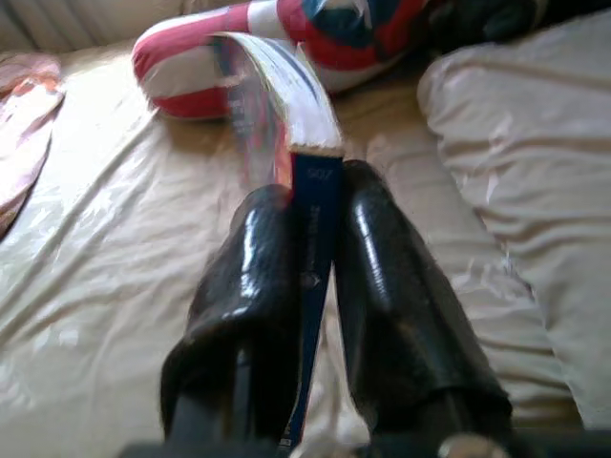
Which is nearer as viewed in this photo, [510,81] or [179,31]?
[510,81]

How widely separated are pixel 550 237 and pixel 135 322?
0.52 m

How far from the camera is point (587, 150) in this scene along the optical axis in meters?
0.43

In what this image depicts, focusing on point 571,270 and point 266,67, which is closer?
point 266,67

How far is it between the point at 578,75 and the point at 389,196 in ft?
2.02

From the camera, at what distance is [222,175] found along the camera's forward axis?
2.381 ft

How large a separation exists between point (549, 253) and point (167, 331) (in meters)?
0.46

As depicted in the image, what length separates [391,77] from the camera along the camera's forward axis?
817 millimetres

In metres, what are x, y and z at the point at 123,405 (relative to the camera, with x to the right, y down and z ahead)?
(-0.208, 0.209, 0.439)

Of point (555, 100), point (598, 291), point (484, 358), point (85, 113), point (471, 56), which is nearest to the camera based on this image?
point (484, 358)

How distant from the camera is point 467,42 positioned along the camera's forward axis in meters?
0.69

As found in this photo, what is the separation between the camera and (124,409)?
1.429 feet

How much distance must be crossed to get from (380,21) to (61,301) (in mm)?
730

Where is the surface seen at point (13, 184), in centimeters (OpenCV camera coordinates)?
(-58.3, -8.3, 76.3)

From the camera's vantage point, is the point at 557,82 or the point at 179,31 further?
the point at 179,31

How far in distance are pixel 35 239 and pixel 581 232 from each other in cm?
81.4

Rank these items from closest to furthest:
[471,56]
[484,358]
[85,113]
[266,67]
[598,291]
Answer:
[484,358] → [266,67] → [598,291] → [471,56] → [85,113]

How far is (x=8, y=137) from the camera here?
870 mm

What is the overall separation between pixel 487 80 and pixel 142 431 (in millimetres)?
669

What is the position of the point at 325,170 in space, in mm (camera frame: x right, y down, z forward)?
(4, -11, 78)

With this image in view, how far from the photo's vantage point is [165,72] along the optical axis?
0.78m

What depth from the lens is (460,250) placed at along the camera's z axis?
498mm

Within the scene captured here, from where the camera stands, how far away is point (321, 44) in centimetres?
71.2
